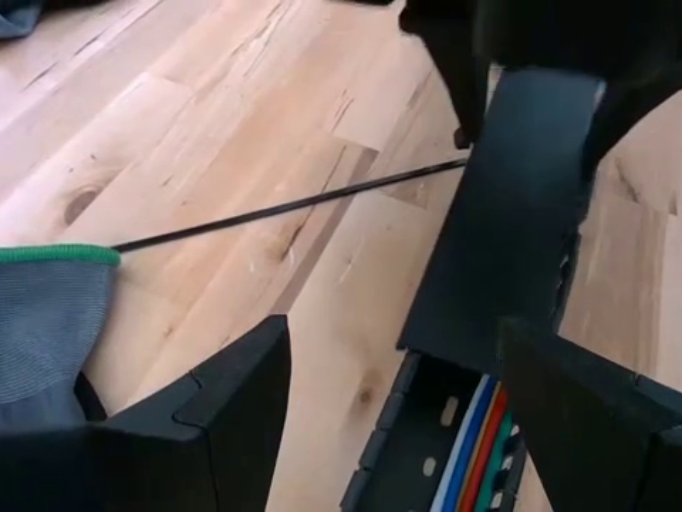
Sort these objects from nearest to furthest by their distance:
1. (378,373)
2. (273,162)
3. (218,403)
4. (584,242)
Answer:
(218,403)
(378,373)
(584,242)
(273,162)

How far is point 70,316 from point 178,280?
0.049m

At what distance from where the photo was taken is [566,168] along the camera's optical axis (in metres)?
0.202

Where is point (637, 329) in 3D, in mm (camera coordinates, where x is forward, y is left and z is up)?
(223, -149, -37)

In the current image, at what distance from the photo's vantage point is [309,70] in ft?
1.073

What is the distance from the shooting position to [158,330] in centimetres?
22.2

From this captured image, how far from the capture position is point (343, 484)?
186 millimetres

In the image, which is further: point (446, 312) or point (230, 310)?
point (230, 310)

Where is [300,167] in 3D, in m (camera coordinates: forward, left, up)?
(0.278, 0.024, 0.053)

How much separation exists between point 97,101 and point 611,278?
331mm

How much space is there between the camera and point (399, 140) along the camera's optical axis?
0.291 m

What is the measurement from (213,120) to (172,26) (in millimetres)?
111

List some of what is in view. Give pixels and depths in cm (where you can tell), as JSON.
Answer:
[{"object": "cables", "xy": [472, 452]}, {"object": "flat black lid", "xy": [510, 212], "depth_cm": 19.2}, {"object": "thin black ziptie", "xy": [284, 208], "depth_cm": 26.1}, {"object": "green cuff", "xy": [2, 333], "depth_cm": 19.9}]

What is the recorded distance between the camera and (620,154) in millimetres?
288

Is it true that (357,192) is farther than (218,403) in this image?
Yes

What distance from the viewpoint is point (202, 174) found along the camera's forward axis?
0.899 feet

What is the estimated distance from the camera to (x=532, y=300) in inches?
6.78

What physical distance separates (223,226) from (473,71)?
149 millimetres
